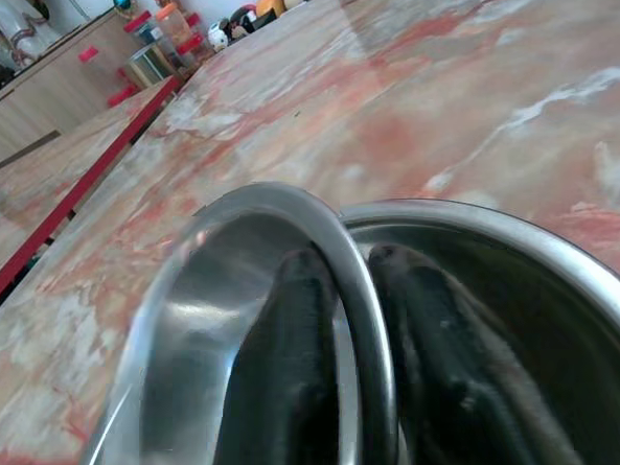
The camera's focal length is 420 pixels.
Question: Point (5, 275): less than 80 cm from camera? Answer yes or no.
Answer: yes

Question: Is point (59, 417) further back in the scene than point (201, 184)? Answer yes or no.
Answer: no

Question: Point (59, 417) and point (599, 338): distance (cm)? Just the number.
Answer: 27.9

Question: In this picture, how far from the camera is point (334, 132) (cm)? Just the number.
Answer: 32.1

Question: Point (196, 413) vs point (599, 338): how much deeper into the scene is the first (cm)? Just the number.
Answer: 4.7

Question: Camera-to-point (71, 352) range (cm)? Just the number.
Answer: 29.7

